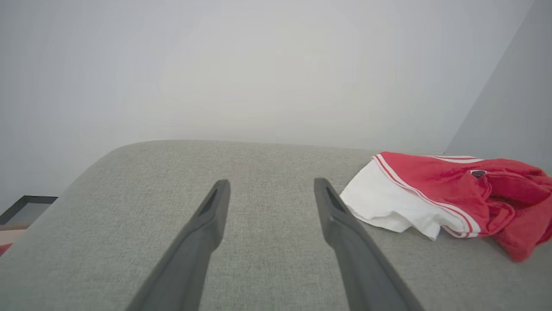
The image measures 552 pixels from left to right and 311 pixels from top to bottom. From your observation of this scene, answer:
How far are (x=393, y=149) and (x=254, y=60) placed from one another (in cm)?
49.0

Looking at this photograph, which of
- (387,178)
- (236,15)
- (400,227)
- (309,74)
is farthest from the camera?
(309,74)

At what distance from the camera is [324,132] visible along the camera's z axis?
0.609 m

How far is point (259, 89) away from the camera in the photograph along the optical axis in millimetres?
527

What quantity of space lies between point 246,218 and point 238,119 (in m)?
0.376

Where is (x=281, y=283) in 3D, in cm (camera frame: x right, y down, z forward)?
(0.5, 10.7, 18.9)

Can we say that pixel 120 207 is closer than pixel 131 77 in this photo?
Yes

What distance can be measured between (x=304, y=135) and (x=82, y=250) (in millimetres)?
520

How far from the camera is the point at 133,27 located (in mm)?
431

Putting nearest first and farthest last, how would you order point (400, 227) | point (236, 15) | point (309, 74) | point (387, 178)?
point (400, 227) → point (387, 178) → point (236, 15) → point (309, 74)

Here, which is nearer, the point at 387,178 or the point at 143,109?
the point at 387,178

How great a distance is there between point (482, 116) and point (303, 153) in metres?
0.702

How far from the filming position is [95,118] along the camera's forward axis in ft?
1.754

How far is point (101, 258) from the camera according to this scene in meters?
0.198

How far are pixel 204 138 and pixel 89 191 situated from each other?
1.092 ft

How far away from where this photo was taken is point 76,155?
590mm

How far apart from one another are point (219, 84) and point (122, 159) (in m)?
0.276

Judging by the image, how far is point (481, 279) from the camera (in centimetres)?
20.5

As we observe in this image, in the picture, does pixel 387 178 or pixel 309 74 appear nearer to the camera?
pixel 387 178

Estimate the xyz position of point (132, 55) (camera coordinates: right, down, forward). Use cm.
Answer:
(-32.1, -24.5, 46.1)

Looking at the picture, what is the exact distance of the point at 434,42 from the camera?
496 mm

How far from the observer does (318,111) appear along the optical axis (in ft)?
1.881

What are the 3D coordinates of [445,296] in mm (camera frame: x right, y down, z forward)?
(159, 124, 189)
